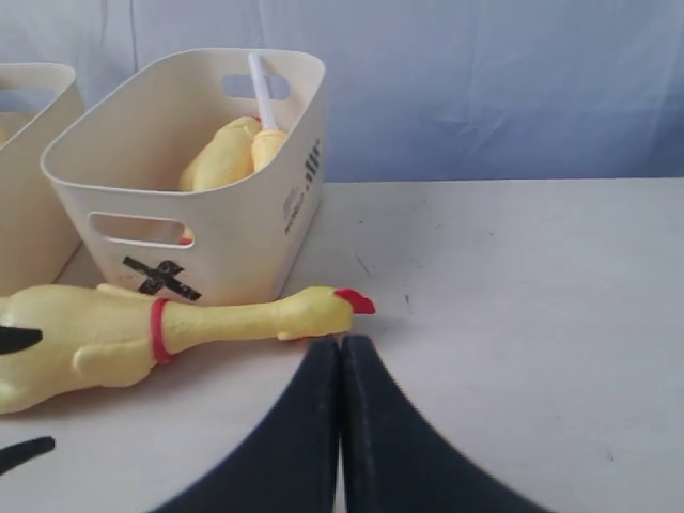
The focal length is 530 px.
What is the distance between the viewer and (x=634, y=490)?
32.3 centimetres

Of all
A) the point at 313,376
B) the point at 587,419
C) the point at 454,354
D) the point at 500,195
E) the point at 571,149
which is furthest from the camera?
the point at 571,149

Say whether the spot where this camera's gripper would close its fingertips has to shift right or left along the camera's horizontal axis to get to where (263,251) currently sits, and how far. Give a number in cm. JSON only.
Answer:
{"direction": "left", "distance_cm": 5.9}

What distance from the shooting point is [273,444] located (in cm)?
7.5

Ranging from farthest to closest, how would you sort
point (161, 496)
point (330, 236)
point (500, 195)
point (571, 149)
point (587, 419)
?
point (571, 149) → point (500, 195) → point (330, 236) → point (587, 419) → point (161, 496)

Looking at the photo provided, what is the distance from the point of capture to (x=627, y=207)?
53.5cm

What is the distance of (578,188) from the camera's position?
566 mm

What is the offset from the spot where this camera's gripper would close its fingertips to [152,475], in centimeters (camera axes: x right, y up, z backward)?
(-12.3, -12.6, -22.9)

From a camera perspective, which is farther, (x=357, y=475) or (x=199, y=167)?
(x=199, y=167)

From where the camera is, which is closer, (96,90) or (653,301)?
(653,301)

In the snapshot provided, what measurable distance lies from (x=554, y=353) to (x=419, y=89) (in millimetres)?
369

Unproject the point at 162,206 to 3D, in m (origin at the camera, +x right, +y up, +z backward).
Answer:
(-0.118, 0.018, -0.351)

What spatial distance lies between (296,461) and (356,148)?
2.161 feet

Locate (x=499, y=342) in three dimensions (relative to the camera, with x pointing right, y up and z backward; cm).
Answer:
(12.5, -8.5, -41.4)

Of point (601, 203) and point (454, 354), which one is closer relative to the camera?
point (454, 354)

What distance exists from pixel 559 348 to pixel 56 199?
17.57 inches

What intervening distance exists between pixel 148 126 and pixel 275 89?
13.9cm

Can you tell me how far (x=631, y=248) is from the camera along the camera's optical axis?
489 millimetres

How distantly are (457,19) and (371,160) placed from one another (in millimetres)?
210

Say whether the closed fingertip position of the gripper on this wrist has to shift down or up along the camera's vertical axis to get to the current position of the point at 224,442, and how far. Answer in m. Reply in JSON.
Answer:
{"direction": "down", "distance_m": 0.111}

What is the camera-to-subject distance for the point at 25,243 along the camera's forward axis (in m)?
0.445

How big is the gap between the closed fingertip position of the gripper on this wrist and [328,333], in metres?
0.293

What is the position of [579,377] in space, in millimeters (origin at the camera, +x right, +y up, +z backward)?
(174, -104, -386)

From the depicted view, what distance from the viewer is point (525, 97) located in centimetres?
64.1

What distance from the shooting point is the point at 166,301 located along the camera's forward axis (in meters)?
0.400

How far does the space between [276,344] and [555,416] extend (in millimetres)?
211

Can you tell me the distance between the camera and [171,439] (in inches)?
14.45
